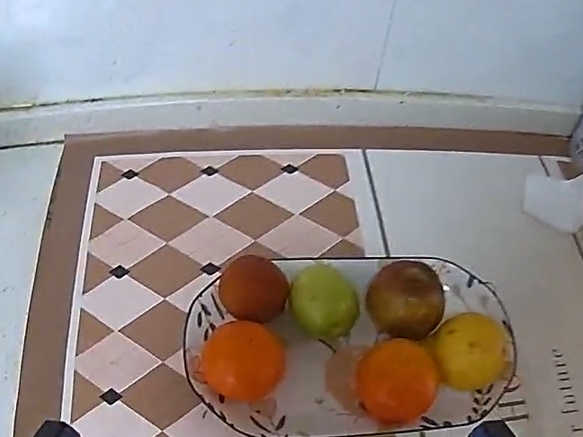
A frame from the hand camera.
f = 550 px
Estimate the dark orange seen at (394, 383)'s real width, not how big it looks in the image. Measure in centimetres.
Roughly 6.3 centimeters

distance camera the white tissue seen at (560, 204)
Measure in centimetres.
Roughly 55.2 centimeters

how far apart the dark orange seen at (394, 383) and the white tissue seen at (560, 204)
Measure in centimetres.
Roughly 32.4 centimeters

